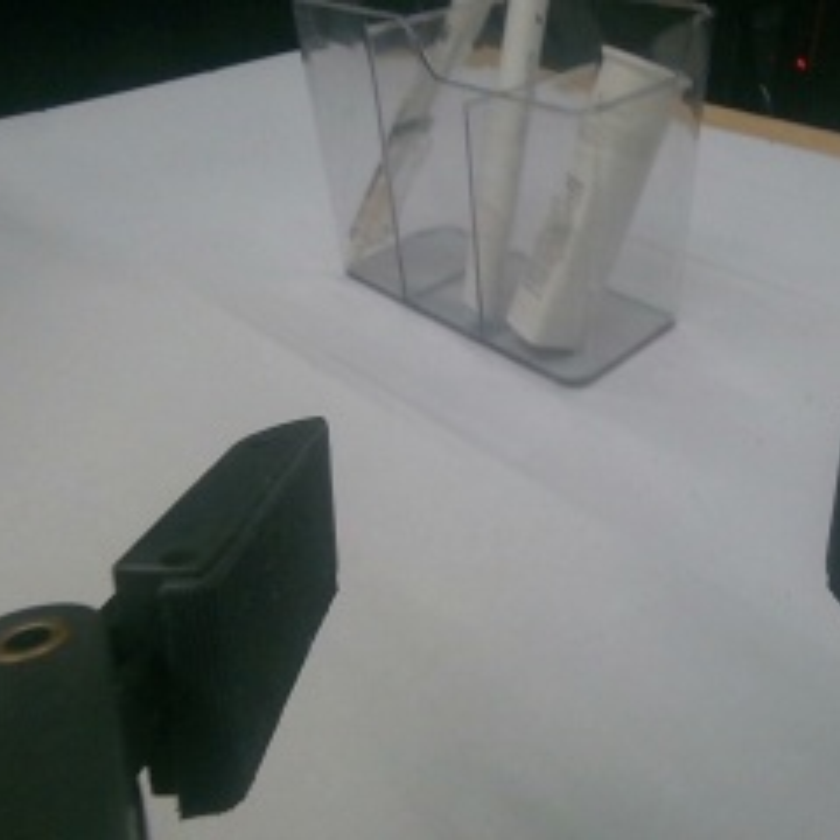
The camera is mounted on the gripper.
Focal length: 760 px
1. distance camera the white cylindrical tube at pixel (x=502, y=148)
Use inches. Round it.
Estimated at 8 inches.
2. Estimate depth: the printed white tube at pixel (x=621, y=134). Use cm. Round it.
That's 20 centimeters.
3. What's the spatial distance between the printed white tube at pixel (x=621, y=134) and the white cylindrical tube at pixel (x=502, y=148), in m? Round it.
roughly 0.03 meters
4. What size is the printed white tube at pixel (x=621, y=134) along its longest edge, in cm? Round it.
around 9 centimeters
